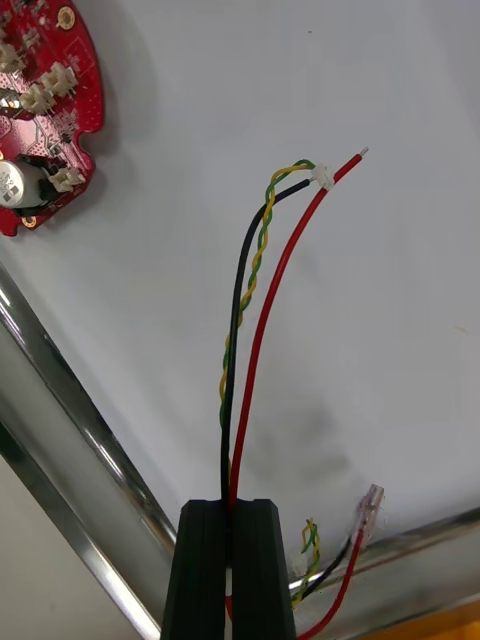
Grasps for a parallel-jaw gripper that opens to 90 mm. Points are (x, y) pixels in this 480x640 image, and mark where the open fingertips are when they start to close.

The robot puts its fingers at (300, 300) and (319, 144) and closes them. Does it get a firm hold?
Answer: No

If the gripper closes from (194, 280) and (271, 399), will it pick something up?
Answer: Yes

